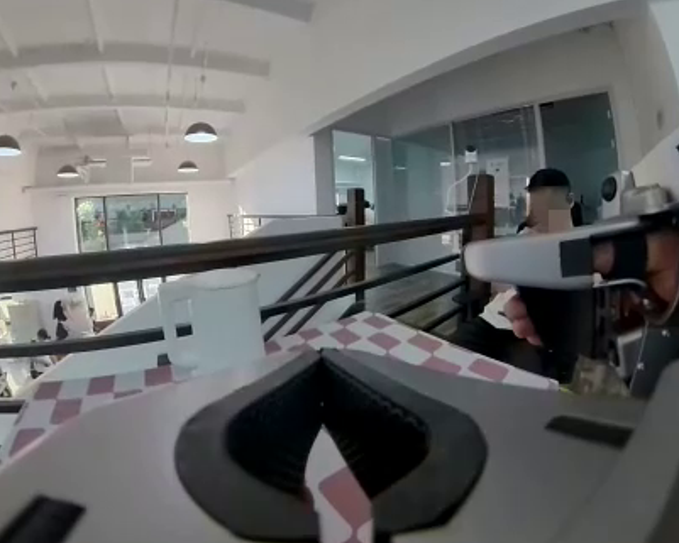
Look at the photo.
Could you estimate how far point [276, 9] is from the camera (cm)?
209.9 centimeters
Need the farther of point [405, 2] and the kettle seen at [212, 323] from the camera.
point [405, 2]
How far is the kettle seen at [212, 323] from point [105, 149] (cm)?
722.6 centimeters
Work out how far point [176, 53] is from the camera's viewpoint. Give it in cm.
261.1 centimeters
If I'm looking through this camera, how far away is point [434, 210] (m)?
4.143 meters
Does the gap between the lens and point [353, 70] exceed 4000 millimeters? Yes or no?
no
